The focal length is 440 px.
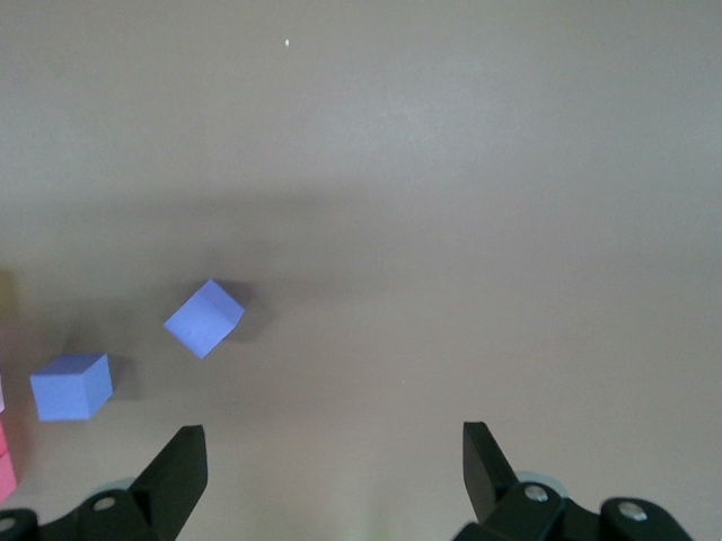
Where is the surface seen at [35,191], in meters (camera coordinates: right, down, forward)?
(-0.394, -0.098, 0.519)

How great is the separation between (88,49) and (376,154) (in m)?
0.34

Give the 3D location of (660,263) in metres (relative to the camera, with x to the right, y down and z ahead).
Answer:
(0.402, -0.013, 0.586)

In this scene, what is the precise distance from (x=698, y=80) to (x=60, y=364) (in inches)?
34.09

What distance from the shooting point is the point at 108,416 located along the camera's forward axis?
0.60 m

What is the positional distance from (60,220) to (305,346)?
34.0cm

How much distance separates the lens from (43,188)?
51.9 centimetres

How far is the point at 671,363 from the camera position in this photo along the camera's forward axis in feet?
2.05

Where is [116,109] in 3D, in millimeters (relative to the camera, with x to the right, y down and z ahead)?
(-287, -189, 502)

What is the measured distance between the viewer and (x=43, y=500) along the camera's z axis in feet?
2.05

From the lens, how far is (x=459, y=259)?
0.57 metres

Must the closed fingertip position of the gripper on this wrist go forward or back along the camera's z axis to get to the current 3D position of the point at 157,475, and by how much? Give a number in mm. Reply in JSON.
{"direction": "back", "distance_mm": 48}

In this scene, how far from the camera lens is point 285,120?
516mm

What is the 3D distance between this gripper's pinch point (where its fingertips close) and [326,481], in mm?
542

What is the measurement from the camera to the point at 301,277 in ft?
1.85

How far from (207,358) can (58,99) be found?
356 millimetres

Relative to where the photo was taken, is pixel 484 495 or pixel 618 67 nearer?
pixel 484 495

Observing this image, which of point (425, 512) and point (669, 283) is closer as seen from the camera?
point (669, 283)

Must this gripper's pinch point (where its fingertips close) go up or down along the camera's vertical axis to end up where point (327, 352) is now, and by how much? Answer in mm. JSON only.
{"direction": "down", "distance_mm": 48}

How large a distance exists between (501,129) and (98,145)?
1.583ft

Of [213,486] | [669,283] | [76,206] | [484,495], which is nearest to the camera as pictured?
[484,495]

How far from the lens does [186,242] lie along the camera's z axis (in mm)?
545

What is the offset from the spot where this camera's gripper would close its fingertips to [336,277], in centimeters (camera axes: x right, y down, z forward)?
(-2.4, -5.3, 40.3)

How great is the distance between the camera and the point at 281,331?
58.1 centimetres

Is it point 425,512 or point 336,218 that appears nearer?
point 336,218

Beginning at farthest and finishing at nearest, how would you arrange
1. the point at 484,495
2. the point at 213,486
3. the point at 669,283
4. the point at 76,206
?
the point at 213,486 > the point at 669,283 > the point at 76,206 > the point at 484,495

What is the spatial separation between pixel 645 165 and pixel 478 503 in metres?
0.57
